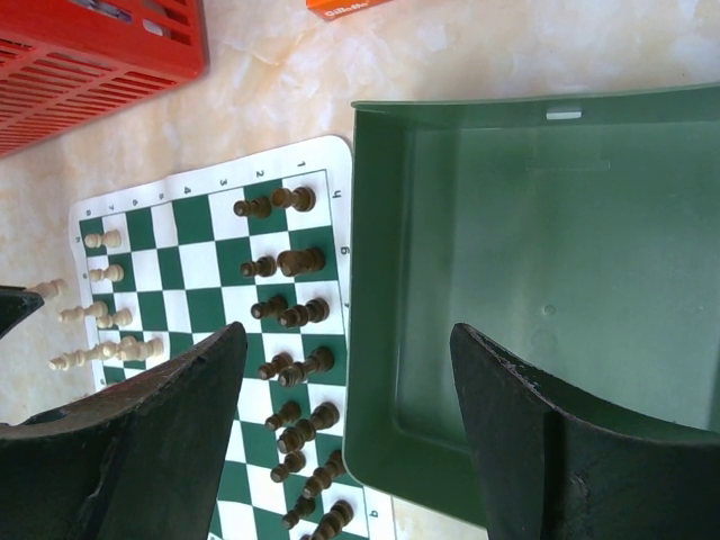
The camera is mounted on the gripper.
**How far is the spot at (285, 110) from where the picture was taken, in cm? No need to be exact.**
Around 30 cm.

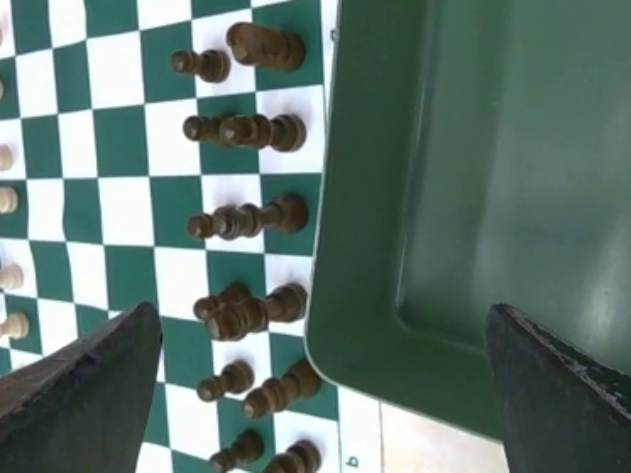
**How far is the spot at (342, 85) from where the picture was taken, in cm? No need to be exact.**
Around 21 cm.

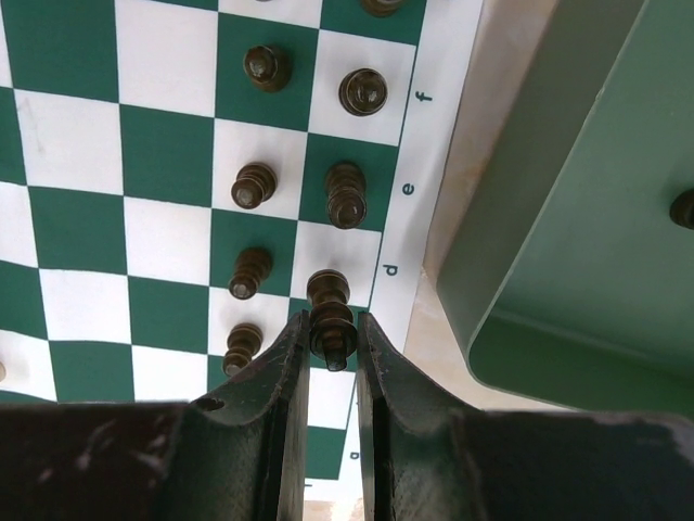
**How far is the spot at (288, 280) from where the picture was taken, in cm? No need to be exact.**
Around 19 cm.

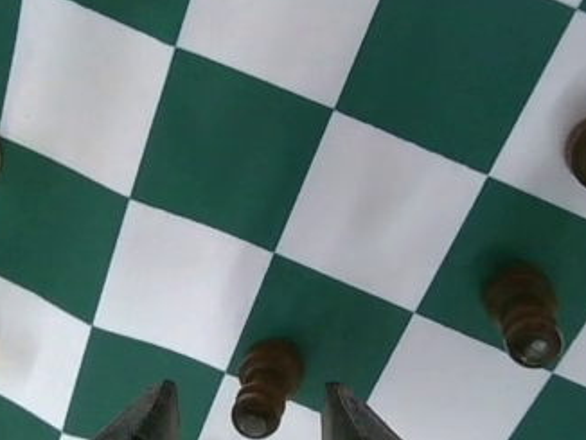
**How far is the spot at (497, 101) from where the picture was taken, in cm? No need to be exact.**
Around 15 cm.

